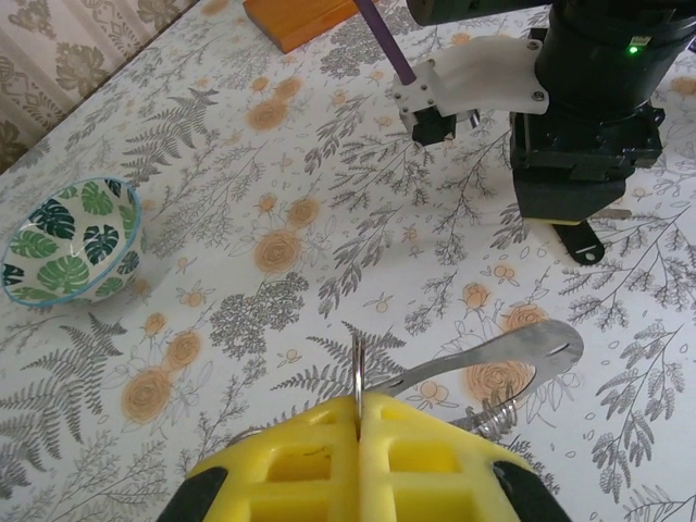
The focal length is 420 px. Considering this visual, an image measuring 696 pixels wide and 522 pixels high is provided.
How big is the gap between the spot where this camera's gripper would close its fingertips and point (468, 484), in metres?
0.038

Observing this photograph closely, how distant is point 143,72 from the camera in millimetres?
544

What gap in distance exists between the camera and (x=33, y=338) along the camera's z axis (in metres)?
0.368

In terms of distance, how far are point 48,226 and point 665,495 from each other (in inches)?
19.00

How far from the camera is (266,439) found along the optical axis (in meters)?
0.072

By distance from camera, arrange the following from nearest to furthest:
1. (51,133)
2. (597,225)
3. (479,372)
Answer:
(479,372), (597,225), (51,133)

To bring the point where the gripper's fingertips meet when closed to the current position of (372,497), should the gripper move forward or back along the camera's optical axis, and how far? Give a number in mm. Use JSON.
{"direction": "back", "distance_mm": 37}

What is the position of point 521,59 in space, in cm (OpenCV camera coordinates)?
(8.8, -10.5, 21.8)

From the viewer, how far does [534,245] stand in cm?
30.3

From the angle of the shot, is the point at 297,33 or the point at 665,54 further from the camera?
the point at 297,33

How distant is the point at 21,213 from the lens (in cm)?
45.9

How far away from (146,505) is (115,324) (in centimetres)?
14.8

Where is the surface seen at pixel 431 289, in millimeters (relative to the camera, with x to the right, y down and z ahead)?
(57, 20, 304)

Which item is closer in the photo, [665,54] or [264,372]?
[665,54]

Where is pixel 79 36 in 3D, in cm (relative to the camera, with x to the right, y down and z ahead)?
(-33.9, -28.1, 52.3)

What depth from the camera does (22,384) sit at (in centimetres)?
34.7

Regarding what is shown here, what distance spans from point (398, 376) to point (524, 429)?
0.262ft

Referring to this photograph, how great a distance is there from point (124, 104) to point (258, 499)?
0.576 m

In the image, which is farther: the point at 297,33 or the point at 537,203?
the point at 297,33

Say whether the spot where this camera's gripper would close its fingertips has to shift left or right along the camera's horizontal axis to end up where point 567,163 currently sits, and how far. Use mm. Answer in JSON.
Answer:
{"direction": "right", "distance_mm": 104}

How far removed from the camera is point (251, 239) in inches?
14.39

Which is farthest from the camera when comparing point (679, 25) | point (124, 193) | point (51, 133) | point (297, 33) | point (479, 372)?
point (51, 133)

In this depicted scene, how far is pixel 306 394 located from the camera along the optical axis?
28.8 cm

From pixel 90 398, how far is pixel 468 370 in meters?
0.285

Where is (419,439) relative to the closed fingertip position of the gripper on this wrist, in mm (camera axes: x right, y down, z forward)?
(10, -4, -23)

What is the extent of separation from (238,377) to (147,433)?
7.6cm

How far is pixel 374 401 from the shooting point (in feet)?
0.280
